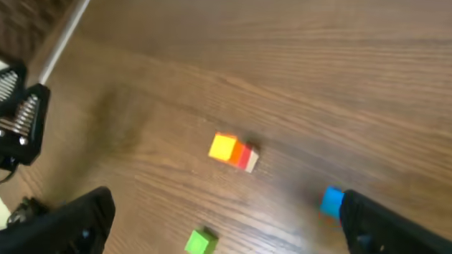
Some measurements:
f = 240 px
How much greater is the camera distance to the spot at column 185, row 193 than to the blue cube at column 332, row 201?
A: 33 cm
B: 10 cm
C: 15 cm
D: 22 cm
B

Estimate the distance from the camera to the spot at column 235, row 135.
A: 66 cm
B: 34 cm
B

distance camera the spot at column 436, row 51
A: 18 cm
B: 12 cm
C: 42 cm
D: 28 cm
D

Which is nearest the camera out of the spot at column 168, row 164 and the spot at column 94, row 44?
A: the spot at column 94, row 44
B: the spot at column 168, row 164
B

When you look at this picture and think about how far things are from the camera, which would you say is nearer, the spot at column 285, row 9 or the spot at column 349, row 173?
A: the spot at column 285, row 9
B: the spot at column 349, row 173
B

Let me check the distance from the spot at column 185, row 193 to the blue cube at column 332, row 201.
A: 20 cm
B: 12 cm
A

